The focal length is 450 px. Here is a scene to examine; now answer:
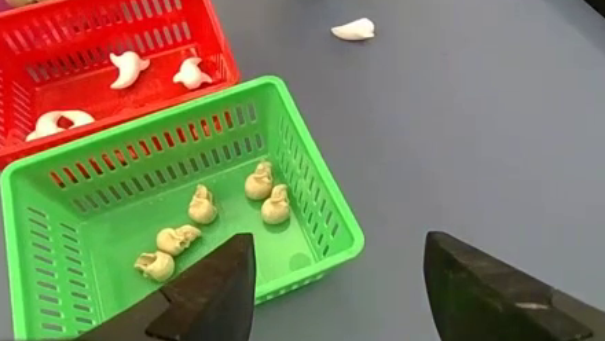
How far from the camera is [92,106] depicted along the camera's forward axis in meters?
0.308

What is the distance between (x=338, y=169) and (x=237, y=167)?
6.4 cm

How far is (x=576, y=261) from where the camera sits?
243 mm

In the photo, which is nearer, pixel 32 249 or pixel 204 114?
pixel 32 249

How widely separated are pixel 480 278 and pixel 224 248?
50mm

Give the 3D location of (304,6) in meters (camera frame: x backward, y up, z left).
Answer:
(-0.358, 0.130, -0.002)

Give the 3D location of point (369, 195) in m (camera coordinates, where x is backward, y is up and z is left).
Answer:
(-0.269, -0.016, -0.040)

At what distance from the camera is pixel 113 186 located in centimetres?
25.1

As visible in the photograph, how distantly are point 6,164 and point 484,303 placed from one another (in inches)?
9.60

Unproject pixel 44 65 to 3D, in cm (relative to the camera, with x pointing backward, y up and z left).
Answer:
(-30.8, 7.3, 17.8)

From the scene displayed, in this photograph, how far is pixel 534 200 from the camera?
0.263 meters

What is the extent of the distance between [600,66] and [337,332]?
26.2cm

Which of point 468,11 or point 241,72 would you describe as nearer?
point 241,72

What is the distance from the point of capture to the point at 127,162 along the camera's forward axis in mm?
245

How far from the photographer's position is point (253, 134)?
26.6 cm

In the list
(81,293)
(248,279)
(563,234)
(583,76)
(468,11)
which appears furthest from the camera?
(468,11)

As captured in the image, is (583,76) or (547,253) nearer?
(547,253)

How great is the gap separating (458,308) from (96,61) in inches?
12.24

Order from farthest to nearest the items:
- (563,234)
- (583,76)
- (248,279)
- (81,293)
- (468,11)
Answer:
(468,11) > (583,76) > (563,234) > (81,293) > (248,279)

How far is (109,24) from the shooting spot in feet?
0.998

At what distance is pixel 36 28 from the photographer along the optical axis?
29.0 cm

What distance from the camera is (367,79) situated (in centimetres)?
31.6

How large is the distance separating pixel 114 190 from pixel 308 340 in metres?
0.138
